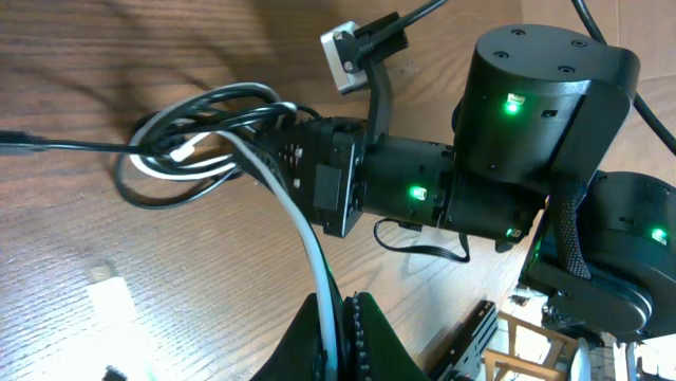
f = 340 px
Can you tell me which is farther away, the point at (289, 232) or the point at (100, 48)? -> the point at (289, 232)
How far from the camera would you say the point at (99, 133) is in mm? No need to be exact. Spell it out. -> two hundred twenty millimetres
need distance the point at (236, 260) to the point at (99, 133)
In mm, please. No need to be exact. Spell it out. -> one hundred thirty-six millimetres
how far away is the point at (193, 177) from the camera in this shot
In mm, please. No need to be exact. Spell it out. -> two hundred fifty-five millimetres
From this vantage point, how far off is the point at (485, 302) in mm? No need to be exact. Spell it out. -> six hundred forty-eight millimetres
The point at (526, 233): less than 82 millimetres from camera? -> no
